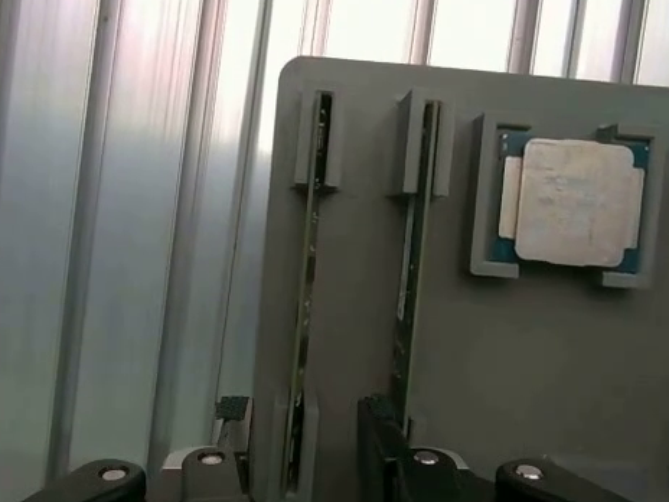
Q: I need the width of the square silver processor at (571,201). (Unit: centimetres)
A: It's about 4.3 cm across.
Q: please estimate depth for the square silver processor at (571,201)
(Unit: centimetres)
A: Close to 19.6 cm.
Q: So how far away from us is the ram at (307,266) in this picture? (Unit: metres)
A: Looks like 0.197 m.
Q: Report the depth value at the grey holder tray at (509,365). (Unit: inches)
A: About 8.3 in from the camera.
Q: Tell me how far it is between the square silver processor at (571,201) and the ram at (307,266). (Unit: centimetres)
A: Just about 9.4 cm.
